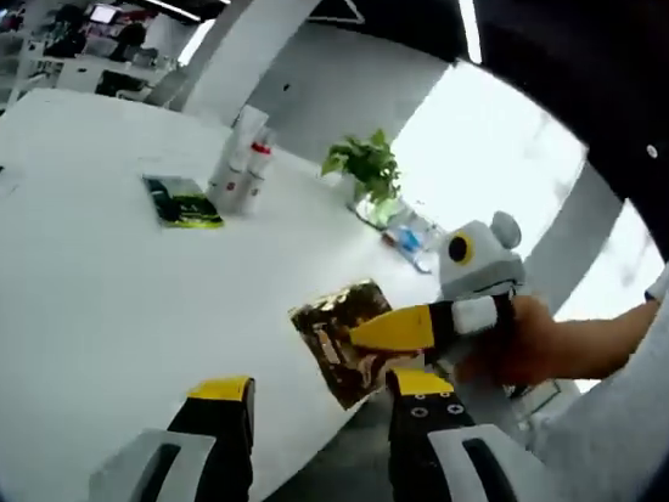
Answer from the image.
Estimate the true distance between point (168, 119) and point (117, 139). Approximately 39.8cm.
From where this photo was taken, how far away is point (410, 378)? Approximately 9.0cm.
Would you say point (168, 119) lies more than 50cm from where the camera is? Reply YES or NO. YES.
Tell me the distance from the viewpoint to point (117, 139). 37.3cm or so.
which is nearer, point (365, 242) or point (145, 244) Point (145, 244) is nearer.
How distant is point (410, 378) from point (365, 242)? Around 73.7cm.
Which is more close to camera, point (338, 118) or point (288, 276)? Point (288, 276) is closer.
